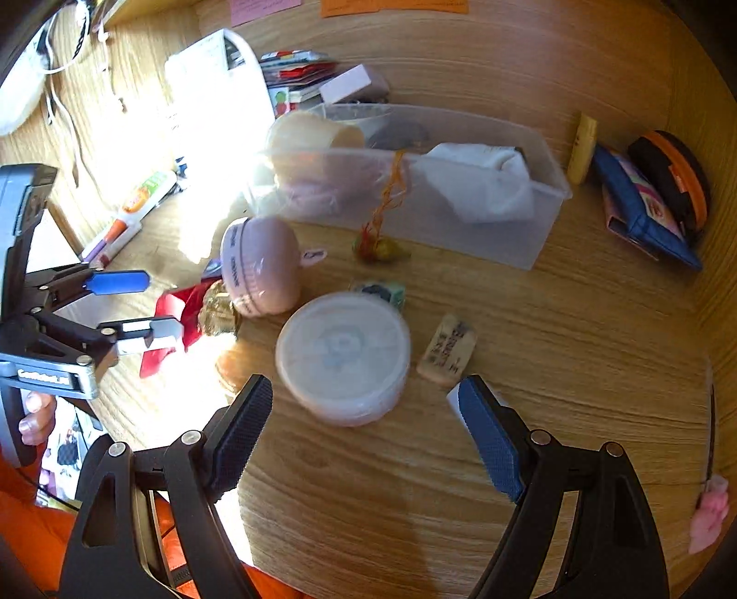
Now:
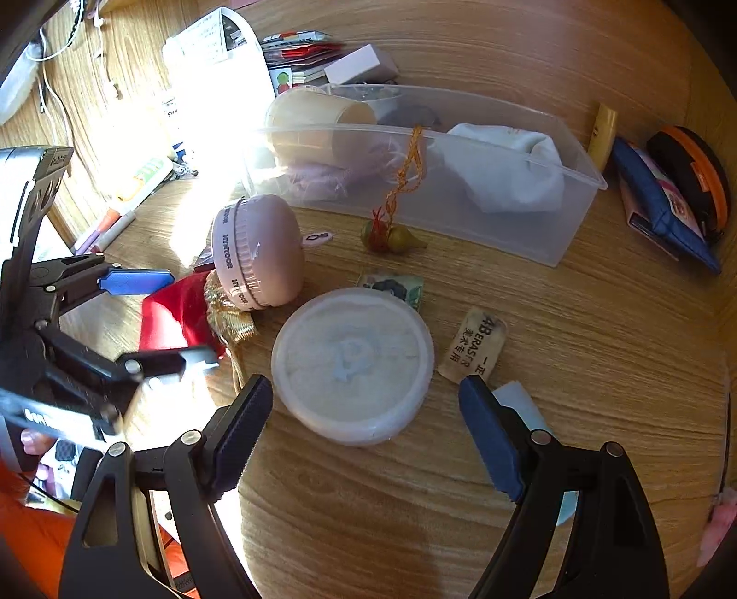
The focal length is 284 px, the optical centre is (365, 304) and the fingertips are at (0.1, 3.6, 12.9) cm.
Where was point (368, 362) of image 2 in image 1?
[355, 353]
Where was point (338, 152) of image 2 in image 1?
[331, 172]
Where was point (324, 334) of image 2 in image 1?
[319, 330]
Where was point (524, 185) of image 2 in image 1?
[497, 198]
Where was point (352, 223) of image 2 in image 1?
[344, 235]
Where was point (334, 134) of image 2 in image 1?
[327, 157]
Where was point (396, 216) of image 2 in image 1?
[382, 229]
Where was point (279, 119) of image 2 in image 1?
[278, 142]
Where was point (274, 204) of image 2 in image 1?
[276, 226]
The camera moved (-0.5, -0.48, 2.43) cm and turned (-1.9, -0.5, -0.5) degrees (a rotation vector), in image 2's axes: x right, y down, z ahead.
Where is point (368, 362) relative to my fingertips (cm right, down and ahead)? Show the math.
Match in image 1: (355, 353)
Lens distortion: small
Corrected for the turn = (355, 353) rotated by (1.9, 0.5, 0.5) degrees = (357, 343)
Shift in y = 343 - 362 = -19 px
Pixels from centre = 343 - 304 = 39 px
Depth = (focal length * move down - pixels from centre * move ahead) / shift = (284 * (-0.48) - 39 * 2.43) / (-19) = (-136.32 - 94.77) / (-19) = -231.09 / (-19) = 12.2 cm
Right of the camera = (x - centre x) * depth / focal length = (368 - 365) * 12.2 / 284 = 0.1 cm
Down from the camera = (y - centre y) * depth / focal length = (362 - 304) * 12.2 / 284 = 2.5 cm
Offset = (right, down, depth) - fingertips = (0.1, 2.5, 12.2) - (0.1, 3.6, 12.9) = (0.0, -1.1, -0.7) cm
Between the fingers? maybe
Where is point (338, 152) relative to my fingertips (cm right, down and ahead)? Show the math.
Match in image 1: (331, 172)
Lens distortion: too large to triangulate
Estimated depth ≈ 16.4 cm
Right of the camera ≈ -1.7 cm
Down from the camera ≈ -9.8 cm
Offset = (right, down, depth) - fingertips = (-1.7, -9.8, 16.4) - (0.1, 3.6, 12.9) = (-1.8, -13.4, 3.5) cm
Between the fingers? no
